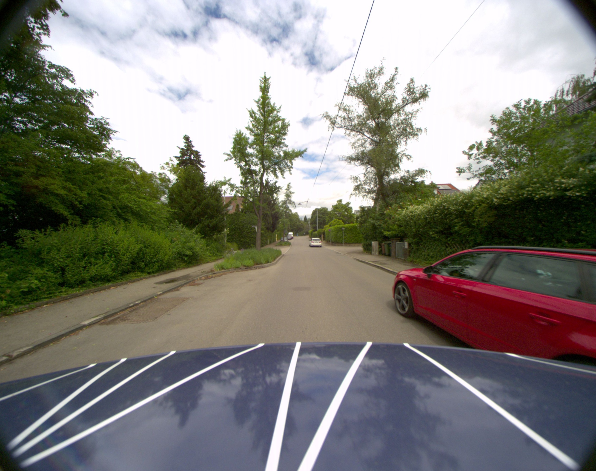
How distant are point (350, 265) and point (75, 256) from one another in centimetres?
1083

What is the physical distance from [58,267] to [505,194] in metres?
11.8

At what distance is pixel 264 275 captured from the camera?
8.99 meters

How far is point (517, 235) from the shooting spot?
19.9ft

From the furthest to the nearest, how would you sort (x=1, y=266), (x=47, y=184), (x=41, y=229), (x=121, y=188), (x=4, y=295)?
1. (x=121, y=188)
2. (x=41, y=229)
3. (x=47, y=184)
4. (x=1, y=266)
5. (x=4, y=295)

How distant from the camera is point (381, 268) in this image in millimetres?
10669

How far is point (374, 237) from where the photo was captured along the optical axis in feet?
56.9

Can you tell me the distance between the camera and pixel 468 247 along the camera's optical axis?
7.91 meters

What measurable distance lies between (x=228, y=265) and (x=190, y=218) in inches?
260

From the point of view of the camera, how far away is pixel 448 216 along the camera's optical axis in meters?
8.65

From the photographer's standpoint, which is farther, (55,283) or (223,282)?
(223,282)

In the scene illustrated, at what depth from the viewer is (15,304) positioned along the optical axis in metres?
4.49

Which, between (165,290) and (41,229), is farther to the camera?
(41,229)

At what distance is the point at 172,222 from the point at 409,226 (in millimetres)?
15425

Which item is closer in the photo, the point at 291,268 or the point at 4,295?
the point at 4,295

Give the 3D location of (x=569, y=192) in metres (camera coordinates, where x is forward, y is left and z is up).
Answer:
(4.65, -6.01, 1.01)

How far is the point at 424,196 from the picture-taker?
1371 cm

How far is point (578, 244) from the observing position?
4.85m

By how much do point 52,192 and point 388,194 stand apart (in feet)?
64.2

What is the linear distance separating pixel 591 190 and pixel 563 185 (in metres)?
0.38

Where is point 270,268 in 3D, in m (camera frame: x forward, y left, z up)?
(11.19, 1.53, -1.62)

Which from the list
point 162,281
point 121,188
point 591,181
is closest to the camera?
point 591,181

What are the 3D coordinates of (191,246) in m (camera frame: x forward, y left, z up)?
(11.21, 5.77, -0.46)
